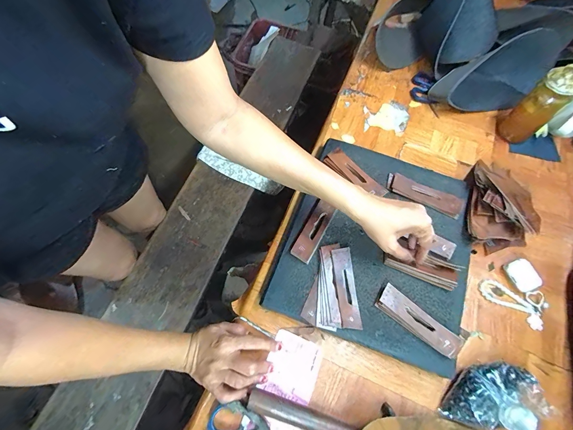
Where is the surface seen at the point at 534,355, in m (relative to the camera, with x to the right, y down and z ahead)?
(0.382, 0.215, 0.436)

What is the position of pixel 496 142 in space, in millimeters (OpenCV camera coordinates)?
(452, -157, 609)

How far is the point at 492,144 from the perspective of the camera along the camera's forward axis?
606 millimetres

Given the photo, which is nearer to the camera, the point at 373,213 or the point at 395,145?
the point at 373,213

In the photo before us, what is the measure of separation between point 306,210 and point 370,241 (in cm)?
11.8

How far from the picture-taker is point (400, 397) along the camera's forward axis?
40.9 cm

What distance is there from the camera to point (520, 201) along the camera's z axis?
0.47 m

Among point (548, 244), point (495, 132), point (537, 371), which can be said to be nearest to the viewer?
point (537, 371)

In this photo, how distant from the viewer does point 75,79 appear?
0.679ft

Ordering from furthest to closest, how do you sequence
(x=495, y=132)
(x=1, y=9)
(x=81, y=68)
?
(x=495, y=132), (x=81, y=68), (x=1, y=9)

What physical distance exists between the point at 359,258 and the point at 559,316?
336 millimetres

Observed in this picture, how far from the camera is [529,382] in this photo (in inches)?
15.75

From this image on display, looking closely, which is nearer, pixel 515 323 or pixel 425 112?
pixel 515 323

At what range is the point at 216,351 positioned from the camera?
401 mm

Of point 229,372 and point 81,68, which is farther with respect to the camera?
point 229,372

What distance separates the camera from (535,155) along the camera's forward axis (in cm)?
59.3

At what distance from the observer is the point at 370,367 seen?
423 millimetres

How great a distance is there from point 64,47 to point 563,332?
0.71 metres

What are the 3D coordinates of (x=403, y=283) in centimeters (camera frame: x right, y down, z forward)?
(18.5, 10.8, 44.9)

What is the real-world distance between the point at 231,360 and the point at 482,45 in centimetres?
80.3

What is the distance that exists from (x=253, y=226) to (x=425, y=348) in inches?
38.67

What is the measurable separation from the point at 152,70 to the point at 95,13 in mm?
106

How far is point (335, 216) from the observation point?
0.49 metres
